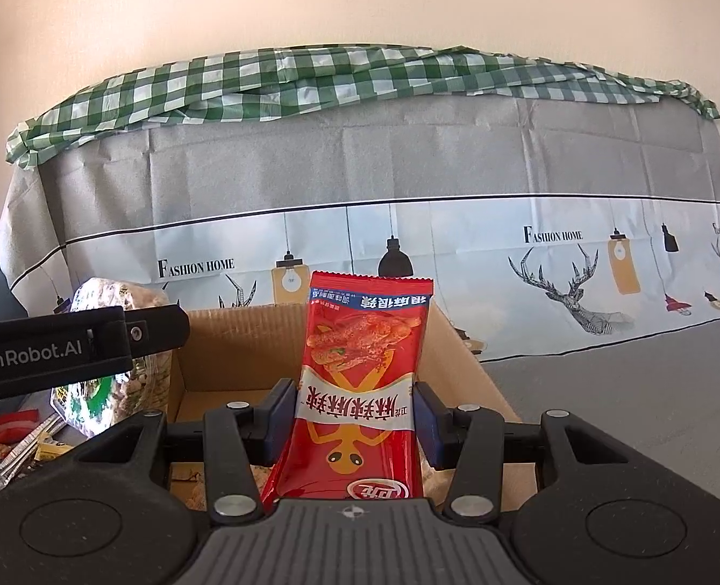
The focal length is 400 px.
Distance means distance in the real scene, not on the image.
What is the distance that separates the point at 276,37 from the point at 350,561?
81.3cm

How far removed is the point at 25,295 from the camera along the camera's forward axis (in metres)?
0.446

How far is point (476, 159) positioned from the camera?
63.6cm

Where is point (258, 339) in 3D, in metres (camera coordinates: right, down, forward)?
(-0.104, 0.048, 0.403)

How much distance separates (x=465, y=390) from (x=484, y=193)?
1.432 feet

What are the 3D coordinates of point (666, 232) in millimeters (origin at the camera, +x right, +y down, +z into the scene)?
(662, -130, 678)

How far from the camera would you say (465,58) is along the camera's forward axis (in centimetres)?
60.6

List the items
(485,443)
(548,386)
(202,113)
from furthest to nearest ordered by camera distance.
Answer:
(202,113)
(548,386)
(485,443)

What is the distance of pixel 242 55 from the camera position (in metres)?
0.592

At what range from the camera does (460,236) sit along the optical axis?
2.129 feet

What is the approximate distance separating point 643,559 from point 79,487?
91mm

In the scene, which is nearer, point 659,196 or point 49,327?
point 49,327

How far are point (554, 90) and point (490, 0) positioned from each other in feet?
0.820

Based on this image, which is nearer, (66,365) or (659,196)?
(66,365)

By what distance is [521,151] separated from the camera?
642 millimetres

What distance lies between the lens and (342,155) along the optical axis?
2.005ft

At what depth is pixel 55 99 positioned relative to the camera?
2.039ft

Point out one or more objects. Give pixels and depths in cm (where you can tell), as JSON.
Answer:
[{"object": "puffed pack", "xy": [110, 295]}, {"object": "tall red snack packet", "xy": [366, 354], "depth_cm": 15.2}]
